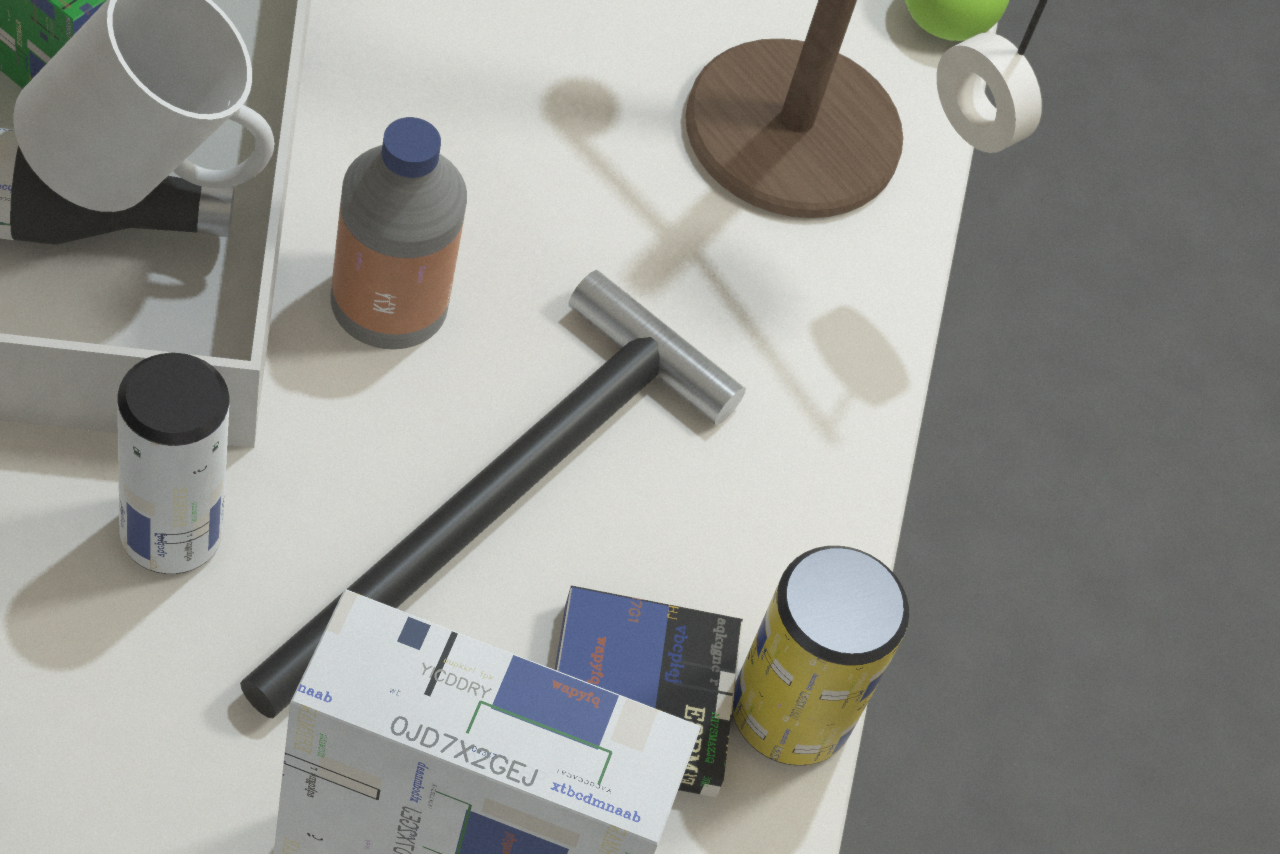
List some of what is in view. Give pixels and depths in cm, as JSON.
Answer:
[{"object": "bottle", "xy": [398, 238], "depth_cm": 130.6}]

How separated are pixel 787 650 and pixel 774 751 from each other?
0.305 feet

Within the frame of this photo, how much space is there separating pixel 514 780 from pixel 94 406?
15.87 inches

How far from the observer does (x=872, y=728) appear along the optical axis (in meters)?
2.092

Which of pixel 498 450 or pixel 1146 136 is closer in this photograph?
pixel 498 450

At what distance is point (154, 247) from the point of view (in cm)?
139.7

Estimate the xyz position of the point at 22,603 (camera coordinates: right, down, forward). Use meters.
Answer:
(-0.315, 0.090, 1.268)

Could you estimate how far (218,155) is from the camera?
1.440m

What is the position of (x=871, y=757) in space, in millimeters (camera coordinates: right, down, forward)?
(193, 276, 2077)

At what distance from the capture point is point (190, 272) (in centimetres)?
139.2

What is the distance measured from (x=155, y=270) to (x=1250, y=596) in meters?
1.196

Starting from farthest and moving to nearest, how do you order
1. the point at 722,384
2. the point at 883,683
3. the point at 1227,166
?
1. the point at 1227,166
2. the point at 883,683
3. the point at 722,384

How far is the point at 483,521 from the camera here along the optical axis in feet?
4.323

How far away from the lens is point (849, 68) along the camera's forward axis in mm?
1544

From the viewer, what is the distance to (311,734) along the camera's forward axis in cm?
104.3

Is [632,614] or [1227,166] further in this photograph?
[1227,166]

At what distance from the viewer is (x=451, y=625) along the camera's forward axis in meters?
1.302

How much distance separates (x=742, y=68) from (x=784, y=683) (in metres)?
0.460
